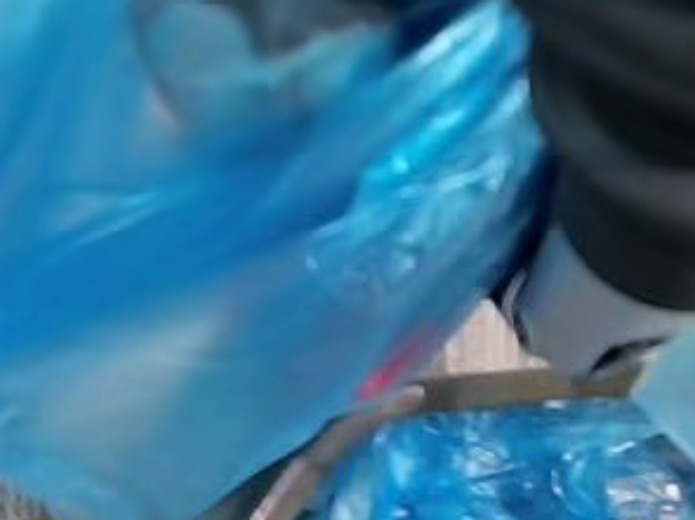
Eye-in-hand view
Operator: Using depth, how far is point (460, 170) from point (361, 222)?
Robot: ~12 mm
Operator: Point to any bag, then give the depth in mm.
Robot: (159, 243), 81 mm
